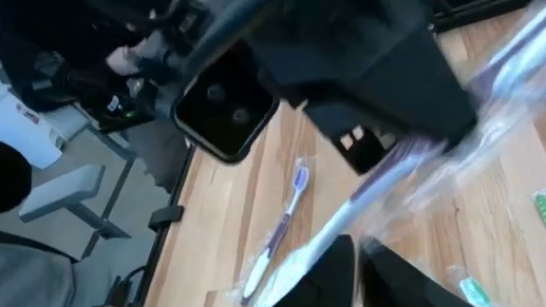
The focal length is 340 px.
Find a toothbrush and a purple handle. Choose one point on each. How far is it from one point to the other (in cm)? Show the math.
Toothbrush: pixel (300, 180), depth ≈ 44.5 cm
Purple handle: pixel (282, 228), depth ≈ 42.4 cm
Offset in the image plane ≈ 6.3 cm
Depth offset = 44.5 - 42.4 = 2.1 cm
Total distance = √(offset in the image plane² + depth offset²) = √(6.3² + 2.1²) = 6.6 cm
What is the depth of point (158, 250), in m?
0.489
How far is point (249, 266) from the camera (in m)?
0.414
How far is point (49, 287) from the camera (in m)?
0.830
